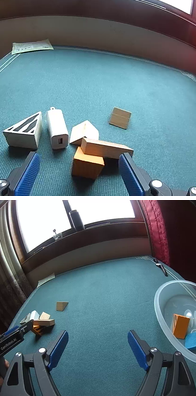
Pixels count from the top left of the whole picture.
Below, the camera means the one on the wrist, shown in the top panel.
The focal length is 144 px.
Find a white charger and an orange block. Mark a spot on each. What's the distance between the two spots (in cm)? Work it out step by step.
White charger: at (57, 129), depth ≈ 16.7 cm
Orange block: at (87, 166), depth ≈ 13.4 cm
Offset across the image ≈ 4.7 cm
Depth offset = 16.7 - 13.4 = 3.3 cm
Distance = √(offset across the image² + depth offset²) = √(4.7² + 3.3²) = 5.7 cm
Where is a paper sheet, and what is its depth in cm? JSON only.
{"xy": [32, 46], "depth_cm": 45.9}
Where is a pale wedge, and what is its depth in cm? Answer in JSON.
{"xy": [84, 131], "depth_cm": 18.3}
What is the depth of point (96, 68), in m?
0.368
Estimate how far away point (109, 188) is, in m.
0.146
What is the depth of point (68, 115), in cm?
22.8
